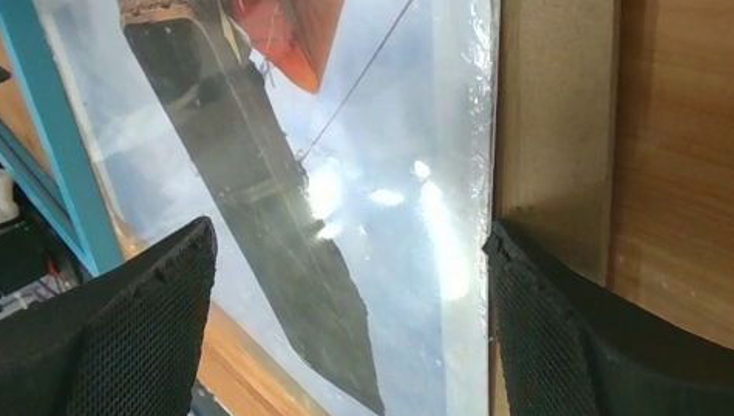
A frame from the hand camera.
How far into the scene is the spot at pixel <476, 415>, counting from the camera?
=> 193 millimetres.
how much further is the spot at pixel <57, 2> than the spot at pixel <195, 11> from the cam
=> 105 millimetres.
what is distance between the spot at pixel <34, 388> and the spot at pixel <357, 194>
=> 118 millimetres.
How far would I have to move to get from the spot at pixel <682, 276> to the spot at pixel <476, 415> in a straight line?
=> 89 millimetres.
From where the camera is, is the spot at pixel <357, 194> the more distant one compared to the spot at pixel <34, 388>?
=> Yes.
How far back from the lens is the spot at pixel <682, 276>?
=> 121 millimetres.
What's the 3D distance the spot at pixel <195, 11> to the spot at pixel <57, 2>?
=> 146 millimetres.
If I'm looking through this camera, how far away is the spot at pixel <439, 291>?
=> 177 millimetres.
